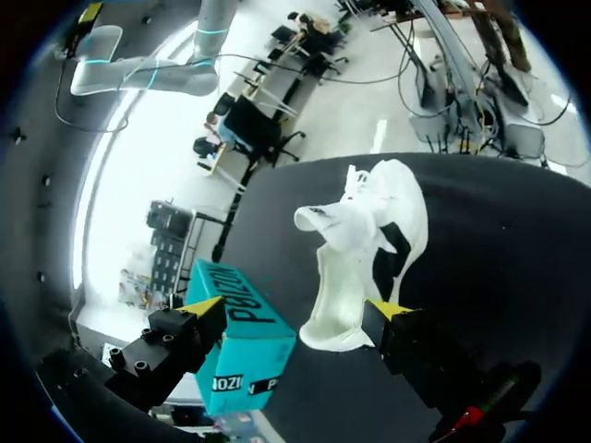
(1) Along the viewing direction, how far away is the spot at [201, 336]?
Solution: 0.070 meters or so.
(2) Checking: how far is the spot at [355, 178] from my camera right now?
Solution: Depth: 0.249 meters.
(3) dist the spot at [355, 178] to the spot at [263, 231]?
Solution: Straight line: 0.406 meters.
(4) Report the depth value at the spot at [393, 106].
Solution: Maybe 1.290 meters.
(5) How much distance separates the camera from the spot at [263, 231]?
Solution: 0.603 meters from the camera.
